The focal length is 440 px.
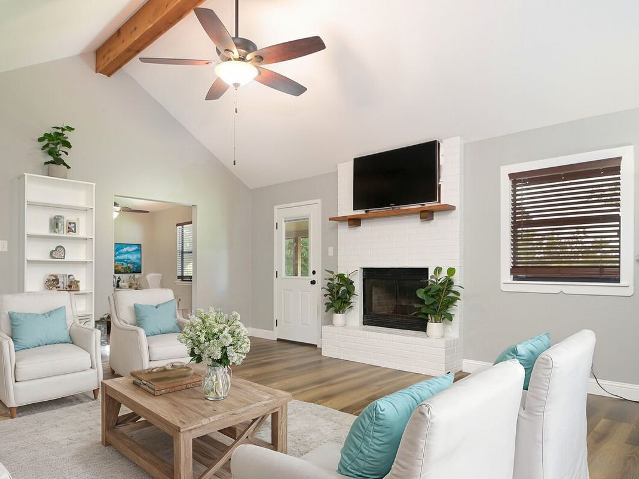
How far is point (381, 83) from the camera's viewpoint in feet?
15.8

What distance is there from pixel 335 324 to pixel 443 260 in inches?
65.6

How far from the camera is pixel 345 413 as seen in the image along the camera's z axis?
347cm

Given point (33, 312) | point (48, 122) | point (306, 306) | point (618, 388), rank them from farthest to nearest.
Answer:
point (306, 306)
point (48, 122)
point (618, 388)
point (33, 312)

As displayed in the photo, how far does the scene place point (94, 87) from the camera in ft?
18.1

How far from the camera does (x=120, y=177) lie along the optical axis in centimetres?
569

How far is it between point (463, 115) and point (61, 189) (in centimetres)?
471

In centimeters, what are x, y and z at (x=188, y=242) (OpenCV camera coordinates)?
(-285, 6, 914)

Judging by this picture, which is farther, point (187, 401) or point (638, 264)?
point (638, 264)

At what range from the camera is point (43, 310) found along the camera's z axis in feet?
12.0

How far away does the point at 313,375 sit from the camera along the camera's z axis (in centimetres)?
468

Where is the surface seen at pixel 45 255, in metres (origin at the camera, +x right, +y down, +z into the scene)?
(-3.35, 0.20, 4.94)

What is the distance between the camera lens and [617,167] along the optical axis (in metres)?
4.36

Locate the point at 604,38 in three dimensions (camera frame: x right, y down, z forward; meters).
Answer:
(2.20, -1.57, 3.85)

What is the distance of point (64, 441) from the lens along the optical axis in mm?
2662

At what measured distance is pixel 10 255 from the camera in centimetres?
468

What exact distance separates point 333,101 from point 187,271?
5.39 metres

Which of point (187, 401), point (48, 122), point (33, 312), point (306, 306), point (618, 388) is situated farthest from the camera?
point (306, 306)

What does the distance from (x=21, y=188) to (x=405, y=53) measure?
441 centimetres

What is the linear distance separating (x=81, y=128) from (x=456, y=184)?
15.2 ft

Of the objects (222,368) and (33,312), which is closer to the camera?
(222,368)

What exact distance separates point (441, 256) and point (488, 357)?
1207 mm

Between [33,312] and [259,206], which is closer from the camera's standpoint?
[33,312]
